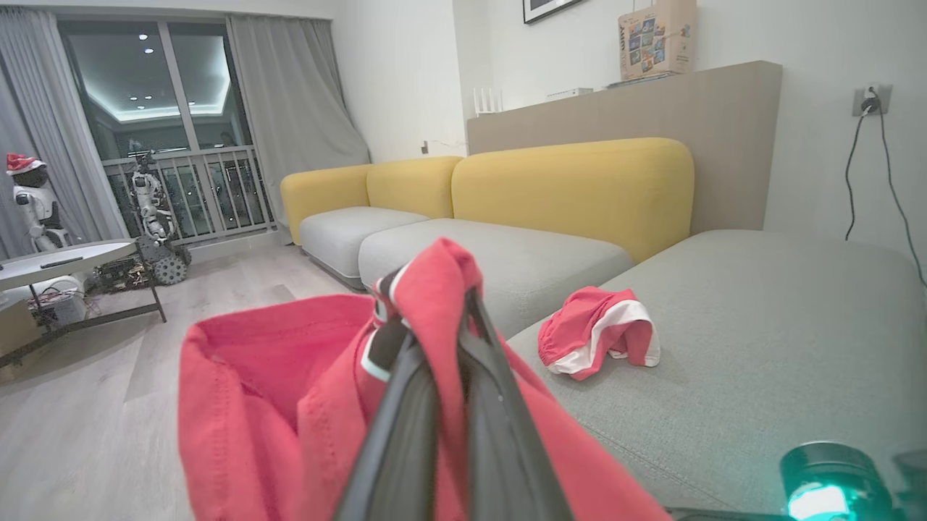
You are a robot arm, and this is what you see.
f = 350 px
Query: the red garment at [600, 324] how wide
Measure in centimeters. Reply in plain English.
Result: The red garment at [600, 324] is roughly 11.9 centimeters across.
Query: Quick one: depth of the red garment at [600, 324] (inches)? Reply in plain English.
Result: The z-distance from the camera to the red garment at [600, 324] is 20.9 inches.
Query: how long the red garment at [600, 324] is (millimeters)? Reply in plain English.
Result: The estimated length of the red garment at [600, 324] is 168 millimeters.
